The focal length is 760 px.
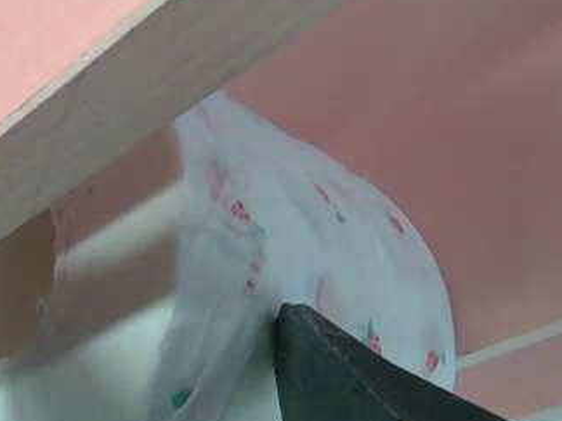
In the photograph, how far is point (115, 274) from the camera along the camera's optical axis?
13.3 centimetres

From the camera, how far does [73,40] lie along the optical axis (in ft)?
0.246

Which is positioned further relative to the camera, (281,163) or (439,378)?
(439,378)

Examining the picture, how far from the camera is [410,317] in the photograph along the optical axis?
0.195 metres

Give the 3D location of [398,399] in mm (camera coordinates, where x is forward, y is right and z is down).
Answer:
(97, 14, 23)

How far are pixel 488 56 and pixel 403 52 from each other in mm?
27

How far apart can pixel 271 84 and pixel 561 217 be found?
4.24 inches

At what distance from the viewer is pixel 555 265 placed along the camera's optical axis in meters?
0.209

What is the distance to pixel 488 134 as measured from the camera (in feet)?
0.746

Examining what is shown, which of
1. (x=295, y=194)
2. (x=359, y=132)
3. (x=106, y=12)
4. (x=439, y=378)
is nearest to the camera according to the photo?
(x=106, y=12)

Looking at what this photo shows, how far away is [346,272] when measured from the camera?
17.3 cm

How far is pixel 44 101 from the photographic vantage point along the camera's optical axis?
0.251 feet

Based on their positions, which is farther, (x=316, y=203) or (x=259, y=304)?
(x=316, y=203)

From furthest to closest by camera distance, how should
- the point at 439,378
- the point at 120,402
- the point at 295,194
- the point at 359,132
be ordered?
1. the point at 359,132
2. the point at 439,378
3. the point at 295,194
4. the point at 120,402

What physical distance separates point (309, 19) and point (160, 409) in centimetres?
7.5

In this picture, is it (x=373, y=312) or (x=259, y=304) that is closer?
(x=259, y=304)

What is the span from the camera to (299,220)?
0.526 ft

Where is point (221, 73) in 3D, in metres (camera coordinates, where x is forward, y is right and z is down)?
(0.080, -0.007, -0.014)

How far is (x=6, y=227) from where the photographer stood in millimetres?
95

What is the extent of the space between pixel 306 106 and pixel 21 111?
190 millimetres

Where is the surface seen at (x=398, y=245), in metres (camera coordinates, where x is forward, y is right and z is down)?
(0.205, 0.029, 0.009)

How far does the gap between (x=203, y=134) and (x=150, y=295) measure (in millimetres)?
33

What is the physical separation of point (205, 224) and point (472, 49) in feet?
0.441
